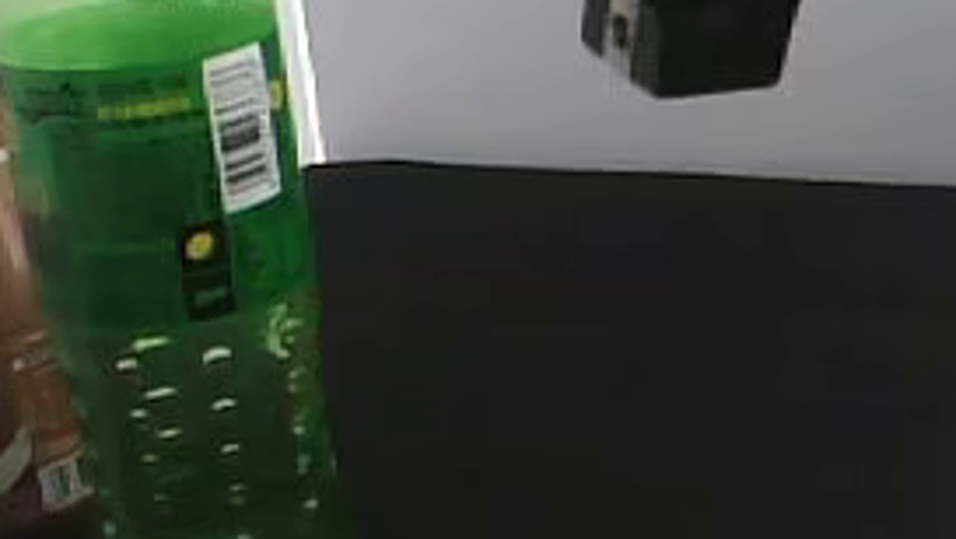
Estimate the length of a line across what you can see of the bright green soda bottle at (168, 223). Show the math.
Physical span ≈ 5.8 cm
Opposite edges: (29, 249), (301, 199)
Apparent span = sqrt((301 - 29)^2 + (249 - 199)^2) = 277 px
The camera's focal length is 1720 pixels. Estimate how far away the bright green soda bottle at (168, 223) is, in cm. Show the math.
Distance = focal length * physical span / apparent span = 1720 * 5.8 / 277 = 36.0 cm
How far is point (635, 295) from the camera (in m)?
0.602
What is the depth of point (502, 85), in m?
0.747
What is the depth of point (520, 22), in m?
0.734
